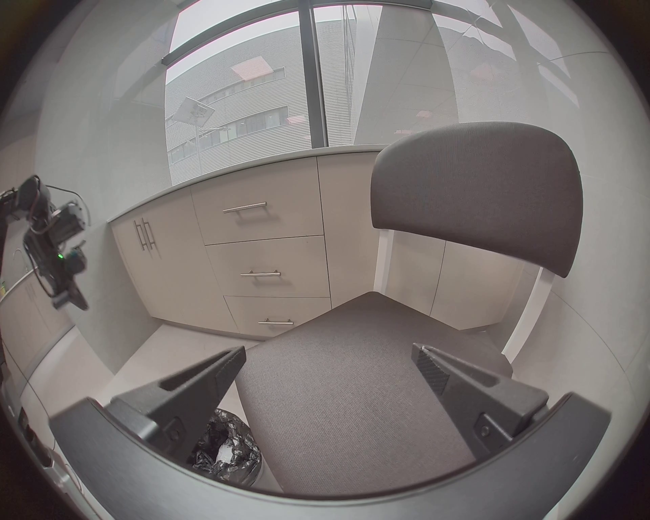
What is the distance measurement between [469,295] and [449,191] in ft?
1.691

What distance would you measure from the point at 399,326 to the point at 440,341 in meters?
0.082

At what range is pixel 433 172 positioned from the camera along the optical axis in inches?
9.86

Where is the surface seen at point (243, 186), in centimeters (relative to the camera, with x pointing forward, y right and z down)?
(46.9, -24.3, -22.2)

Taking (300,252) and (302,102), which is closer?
(300,252)

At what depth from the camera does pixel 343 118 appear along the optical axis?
0.733 metres

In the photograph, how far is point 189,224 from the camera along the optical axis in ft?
1.769

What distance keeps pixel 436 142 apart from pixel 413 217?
5.56 inches

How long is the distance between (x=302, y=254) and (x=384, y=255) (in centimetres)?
25.1

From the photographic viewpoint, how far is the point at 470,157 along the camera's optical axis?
0.637ft

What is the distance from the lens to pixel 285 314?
0.665m

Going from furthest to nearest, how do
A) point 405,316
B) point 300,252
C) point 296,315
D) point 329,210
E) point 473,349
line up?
1. point 296,315
2. point 300,252
3. point 329,210
4. point 405,316
5. point 473,349

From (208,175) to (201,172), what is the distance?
732 mm

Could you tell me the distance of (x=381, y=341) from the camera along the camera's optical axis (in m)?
0.281

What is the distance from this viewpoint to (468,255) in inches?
18.72

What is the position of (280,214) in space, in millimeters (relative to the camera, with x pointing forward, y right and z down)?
(498, -134, -135)

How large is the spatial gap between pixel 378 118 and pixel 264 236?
2.628ft

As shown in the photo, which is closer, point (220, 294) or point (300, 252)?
point (300, 252)

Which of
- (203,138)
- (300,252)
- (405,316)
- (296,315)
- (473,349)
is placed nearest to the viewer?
(473,349)

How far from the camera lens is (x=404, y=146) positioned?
28.2 cm

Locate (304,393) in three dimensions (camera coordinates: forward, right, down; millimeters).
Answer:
(204, -29, 181)

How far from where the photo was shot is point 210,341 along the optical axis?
0.830m

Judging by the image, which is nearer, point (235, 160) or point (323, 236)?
point (323, 236)
